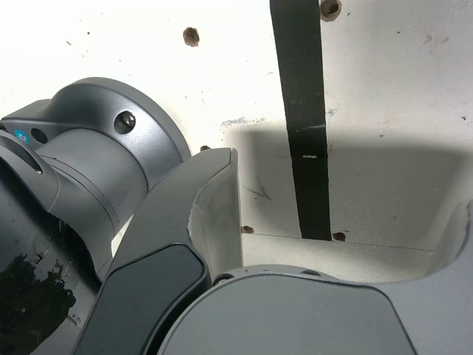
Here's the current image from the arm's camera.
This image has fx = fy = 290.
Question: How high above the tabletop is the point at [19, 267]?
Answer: It's 10.1 cm up.

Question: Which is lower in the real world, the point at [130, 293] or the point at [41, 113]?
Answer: The point at [41, 113] is lower.

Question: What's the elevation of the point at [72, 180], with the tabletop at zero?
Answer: Its height is 5.9 cm.

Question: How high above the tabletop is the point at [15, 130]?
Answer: It's 2.8 cm up.

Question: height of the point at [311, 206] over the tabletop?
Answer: It's 0.0 cm up.

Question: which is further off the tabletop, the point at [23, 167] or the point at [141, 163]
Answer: It's the point at [23, 167].

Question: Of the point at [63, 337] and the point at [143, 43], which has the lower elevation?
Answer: The point at [143, 43] is lower.

